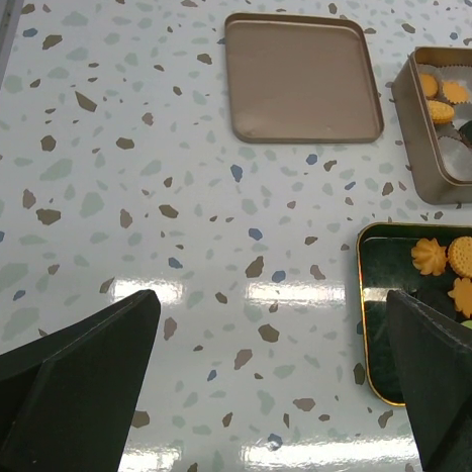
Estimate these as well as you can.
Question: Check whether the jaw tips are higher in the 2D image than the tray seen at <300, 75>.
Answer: no

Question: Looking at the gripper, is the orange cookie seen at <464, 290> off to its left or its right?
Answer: right

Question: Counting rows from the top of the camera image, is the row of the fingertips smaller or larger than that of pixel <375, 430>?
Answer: smaller

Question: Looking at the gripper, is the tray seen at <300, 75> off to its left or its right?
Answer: right

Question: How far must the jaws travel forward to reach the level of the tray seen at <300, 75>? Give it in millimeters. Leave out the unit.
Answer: 395

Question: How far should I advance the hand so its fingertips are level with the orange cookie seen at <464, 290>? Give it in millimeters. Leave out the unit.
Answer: 150

